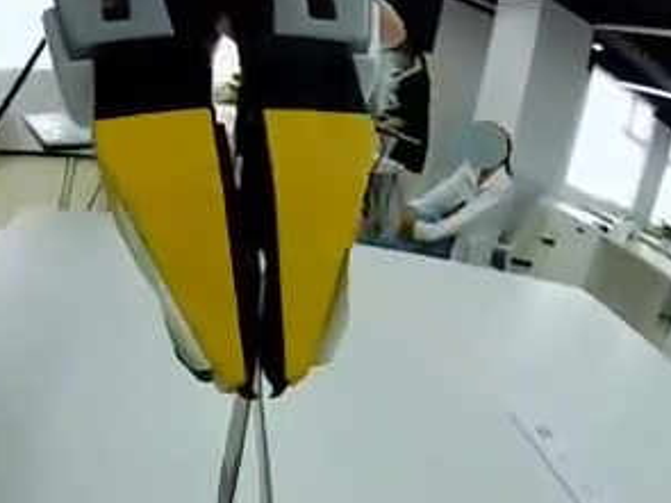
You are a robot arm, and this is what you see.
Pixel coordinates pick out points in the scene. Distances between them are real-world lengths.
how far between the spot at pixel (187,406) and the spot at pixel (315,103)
Approximately 0.31m.
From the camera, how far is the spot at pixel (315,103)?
Approximately 0.09m.
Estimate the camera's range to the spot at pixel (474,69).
Approximately 4.55m.
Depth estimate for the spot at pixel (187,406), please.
Approximately 0.34m.
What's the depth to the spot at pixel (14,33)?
Approximately 3.42m.
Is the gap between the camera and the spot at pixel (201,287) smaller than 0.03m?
No.
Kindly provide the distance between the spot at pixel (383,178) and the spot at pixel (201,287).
Approximately 2.43m.
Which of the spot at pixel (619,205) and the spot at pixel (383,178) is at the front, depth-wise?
The spot at pixel (383,178).
